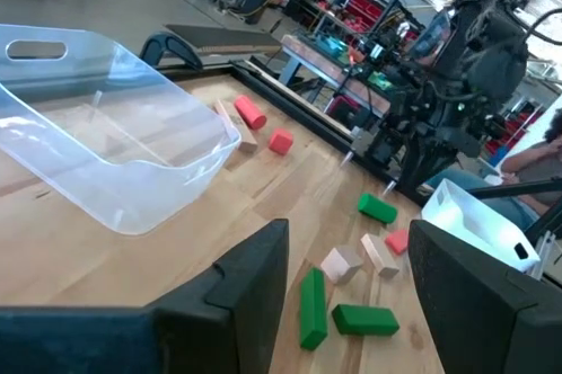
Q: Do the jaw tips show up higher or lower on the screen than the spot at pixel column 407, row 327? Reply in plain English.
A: In the image, the jaw tips appear higher than the spot at pixel column 407, row 327.
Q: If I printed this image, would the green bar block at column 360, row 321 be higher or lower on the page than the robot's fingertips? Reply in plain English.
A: In the image, the green bar block at column 360, row 321 appears lower than the robot's fingertips.
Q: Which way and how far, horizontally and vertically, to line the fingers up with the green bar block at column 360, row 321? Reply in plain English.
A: The alignment correction needed for the green bar block at column 360, row 321 in the tool frame is 2.7 cm to the right and 20.2 cm down.
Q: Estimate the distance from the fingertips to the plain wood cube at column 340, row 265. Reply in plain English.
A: The distance from the fingertips to the plain wood cube at column 340, row 265 is 30.5 cm.
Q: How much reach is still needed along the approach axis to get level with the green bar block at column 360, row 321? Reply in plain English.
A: The axial distance from the jaws to the green bar block at column 360, row 321 is 19.0 cm.
